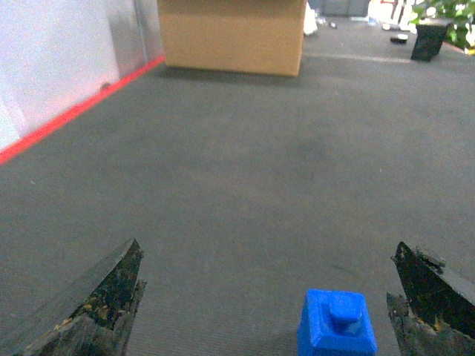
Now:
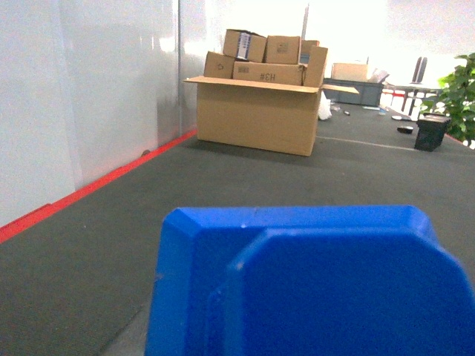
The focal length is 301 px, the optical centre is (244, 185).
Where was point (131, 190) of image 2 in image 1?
[90, 132]
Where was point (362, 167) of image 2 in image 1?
[356, 84]
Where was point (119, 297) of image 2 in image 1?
[82, 266]
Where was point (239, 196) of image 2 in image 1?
[220, 129]
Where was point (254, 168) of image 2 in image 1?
[235, 95]
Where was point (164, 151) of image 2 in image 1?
[128, 83]
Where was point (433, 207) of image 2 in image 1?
[439, 123]
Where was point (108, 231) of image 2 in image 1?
[64, 184]
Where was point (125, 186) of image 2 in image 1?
[81, 128]
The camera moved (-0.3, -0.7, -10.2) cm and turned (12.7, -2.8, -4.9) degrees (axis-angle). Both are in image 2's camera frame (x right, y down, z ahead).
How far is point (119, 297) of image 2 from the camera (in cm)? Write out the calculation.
Match in image 1: (82, 266)
Lens distortion: small
Without the rotation = (82, 266) rotated by (-12.7, 2.8, 4.9) degrees = (78, 325)
Shift in x = 78 - 119 = -41 px
Pixels from centre = 78 - 244 = -166 px
Depth = (focal length * move right - pixels from centre * move ahead) / shift = (301 * (-0.3) - (-166) * (-10.2)) / (-41) = (-90.3 - 1693.2) / (-41) = -1783.5 / (-41) = 43.5 cm
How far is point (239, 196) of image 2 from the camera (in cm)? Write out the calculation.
Match in image 1: (220, 129)
Lens distortion: small
Without the rotation = (220, 129) rotated by (-12.7, 2.8, 4.9) degrees = (237, 195)
Shift in x = 237 - 239 = -2 px, too small to triangulate
Depth by eye ~ 76.5 cm
